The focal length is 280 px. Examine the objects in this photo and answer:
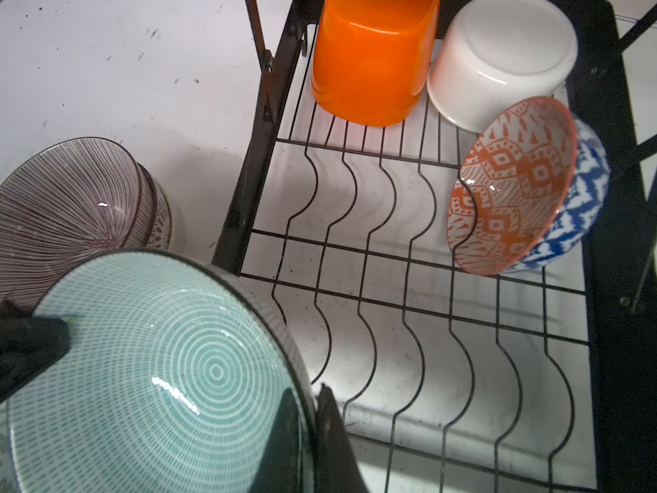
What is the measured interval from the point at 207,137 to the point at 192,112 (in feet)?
0.131

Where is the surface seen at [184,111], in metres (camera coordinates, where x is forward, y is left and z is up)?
(0.300, 0.164, 0.143)

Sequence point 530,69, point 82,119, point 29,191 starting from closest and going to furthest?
point 29,191
point 530,69
point 82,119

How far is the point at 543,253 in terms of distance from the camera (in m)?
0.171

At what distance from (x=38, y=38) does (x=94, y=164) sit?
1.014 feet

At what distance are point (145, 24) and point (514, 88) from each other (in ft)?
1.394

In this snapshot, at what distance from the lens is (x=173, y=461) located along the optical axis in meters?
0.120

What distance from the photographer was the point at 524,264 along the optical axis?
0.584 ft

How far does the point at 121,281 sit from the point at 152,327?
2.9 centimetres

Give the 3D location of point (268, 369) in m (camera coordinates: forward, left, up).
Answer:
(0.121, 0.027, -0.050)

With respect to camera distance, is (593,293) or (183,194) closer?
(593,293)

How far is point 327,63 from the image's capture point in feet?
0.761

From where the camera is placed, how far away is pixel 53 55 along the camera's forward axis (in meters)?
0.320

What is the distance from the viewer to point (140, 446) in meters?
0.118

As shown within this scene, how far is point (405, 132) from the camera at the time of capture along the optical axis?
0.915ft

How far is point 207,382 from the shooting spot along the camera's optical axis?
5.13 inches

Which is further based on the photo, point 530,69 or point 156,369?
point 530,69
